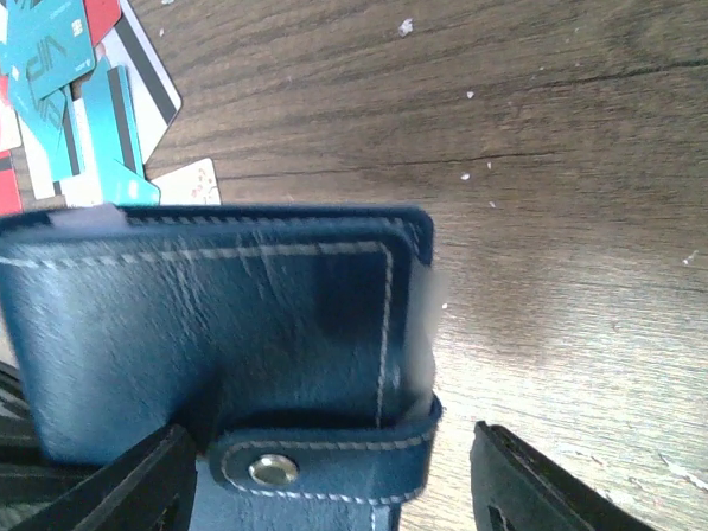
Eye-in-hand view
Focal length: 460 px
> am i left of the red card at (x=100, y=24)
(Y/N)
N.
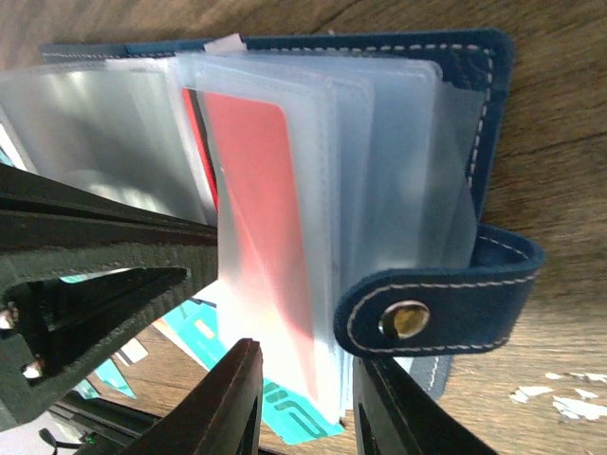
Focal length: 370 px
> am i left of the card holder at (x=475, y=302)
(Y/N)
Y.
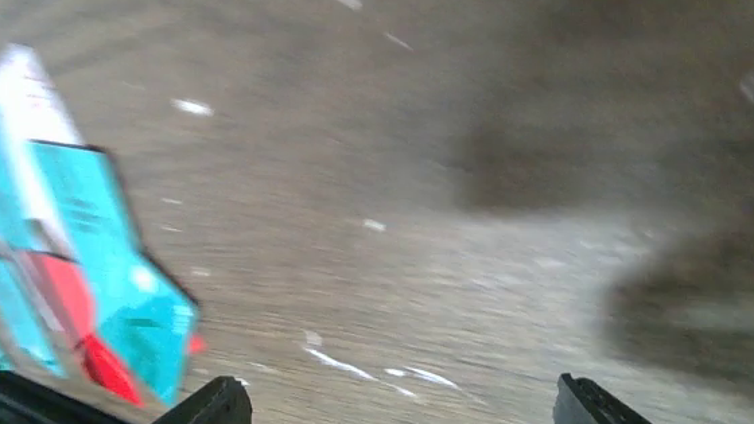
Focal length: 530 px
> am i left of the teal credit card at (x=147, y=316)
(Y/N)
N.
